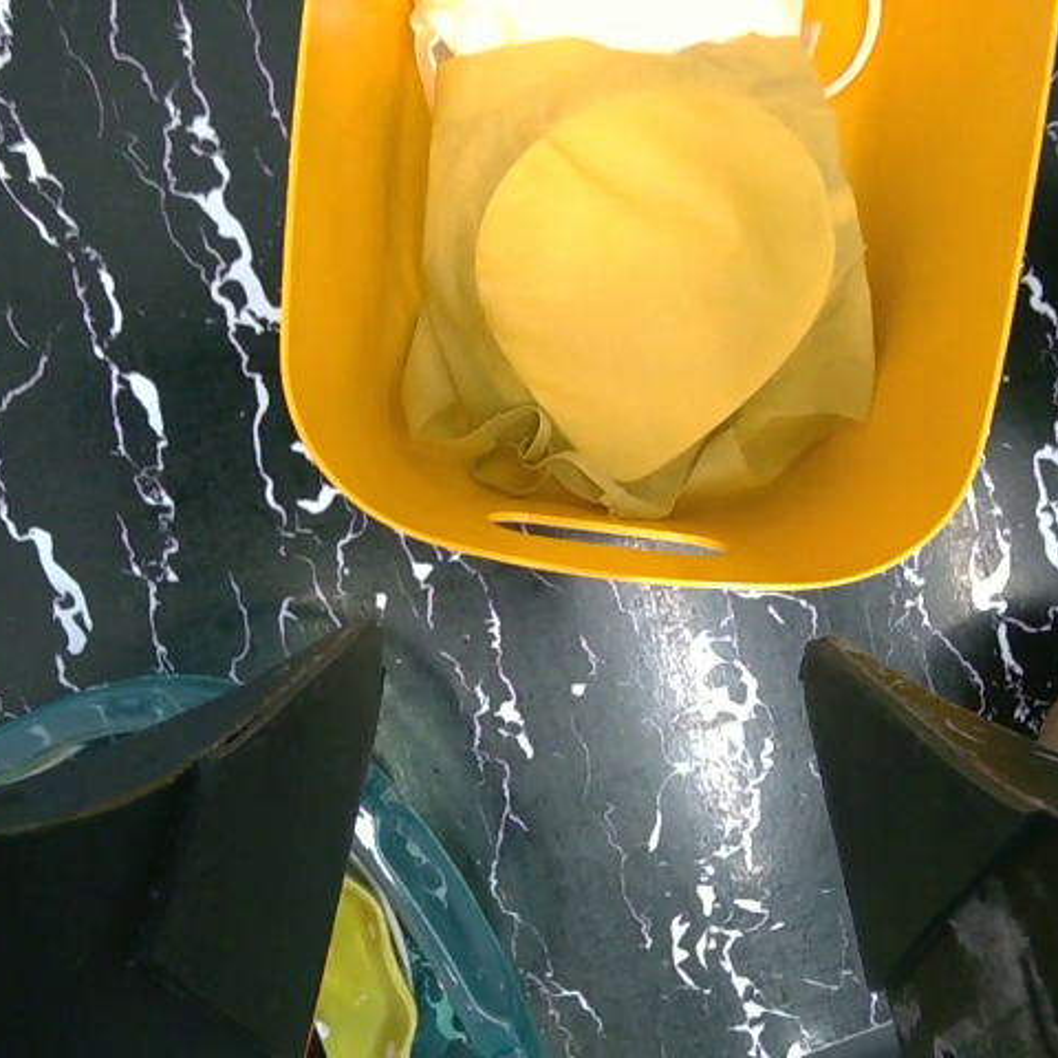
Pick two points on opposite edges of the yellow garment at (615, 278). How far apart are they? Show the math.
True size: about 15.8 cm
Edges: (426, 282), (862, 273)
Size in pixels = sqrt((862 - 426)^2 + (282 - 273)^2) = 436 px
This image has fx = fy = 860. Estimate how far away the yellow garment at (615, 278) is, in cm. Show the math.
Depth = focal length * true size / size in pixels = 860 * 15.8 / 436 = 31.2 cm
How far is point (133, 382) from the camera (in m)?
0.341
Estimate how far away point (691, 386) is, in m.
0.325
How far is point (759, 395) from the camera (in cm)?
32.8
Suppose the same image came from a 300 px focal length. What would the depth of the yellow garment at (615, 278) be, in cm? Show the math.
Depth = focal length * true size / size in pixels = 300 * 15.8 / 436 = 10.9 cm
